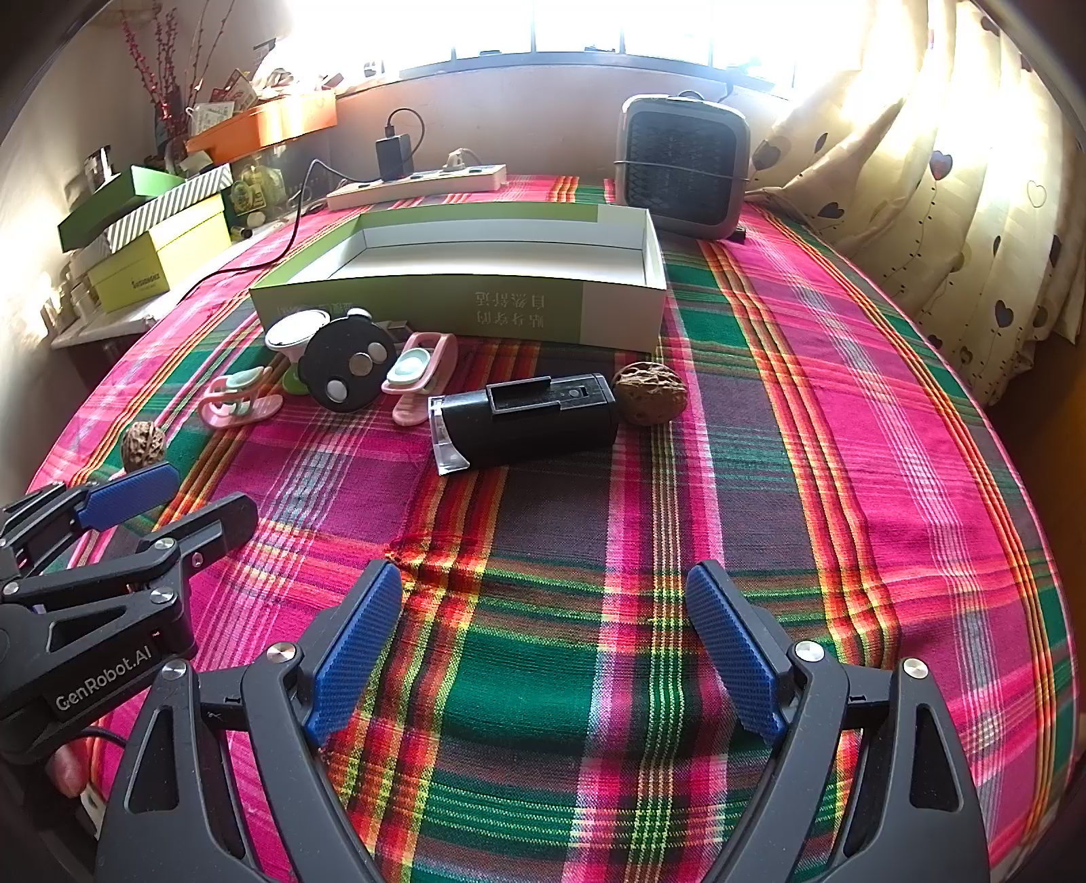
(1) Which object lies further away from the lens, the black round gadget at (x=347, y=371) or the power strip at (x=418, y=184)?
A) the power strip B) the black round gadget
Solution: A) the power strip
(2) Which object lies further away from the lens, the black cylinder at (x=530, y=422) or the small heater at (x=686, y=167)?
A) the small heater B) the black cylinder
Solution: A) the small heater
(3) Grasp planning: width of the black cylinder at (x=530, y=422)?
A) 6.7 centimetres B) 2.7 centimetres C) 4.3 centimetres
Solution: B) 2.7 centimetres
(4) Tell me how long the black cylinder at (x=530, y=422) is, end to end.
A) 48.2 centimetres B) 24.6 centimetres C) 6.4 centimetres D) 12.6 centimetres
Solution: C) 6.4 centimetres
(5) Estimate, in the real 3D scene, the distance from the black cylinder at (x=530, y=422) to the power strip at (x=418, y=184).
A) 191.1 centimetres B) 24.5 centimetres C) 48.6 centimetres D) 96.3 centimetres
Solution: C) 48.6 centimetres
